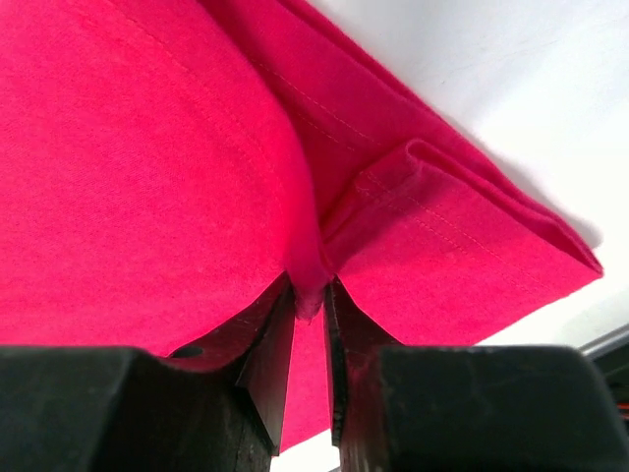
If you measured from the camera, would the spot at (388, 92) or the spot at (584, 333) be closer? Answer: The spot at (388, 92).
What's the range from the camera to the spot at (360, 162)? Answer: Around 12.1 cm.
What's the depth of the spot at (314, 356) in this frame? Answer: Around 19.0 cm.
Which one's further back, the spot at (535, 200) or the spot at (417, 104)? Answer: The spot at (535, 200).
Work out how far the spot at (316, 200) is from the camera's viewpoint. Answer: Around 12.8 cm.
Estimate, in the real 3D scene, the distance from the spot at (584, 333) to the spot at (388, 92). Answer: Around 17.0 cm.
